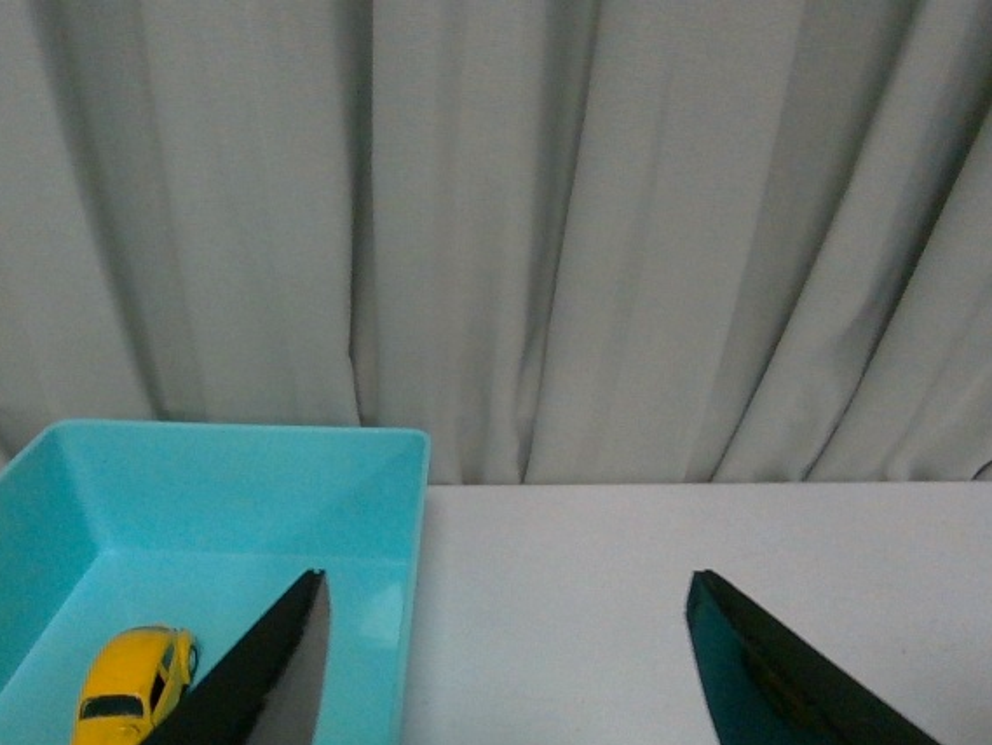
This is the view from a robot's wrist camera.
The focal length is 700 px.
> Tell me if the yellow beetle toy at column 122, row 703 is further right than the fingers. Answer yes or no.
no
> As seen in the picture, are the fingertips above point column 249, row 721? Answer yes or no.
yes
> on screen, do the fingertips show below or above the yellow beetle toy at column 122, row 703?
above
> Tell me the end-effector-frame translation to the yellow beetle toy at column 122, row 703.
left: 15.6 cm; down: 20.7 cm; forward: 14.1 cm
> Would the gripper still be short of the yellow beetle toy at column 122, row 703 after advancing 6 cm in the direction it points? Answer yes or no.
yes
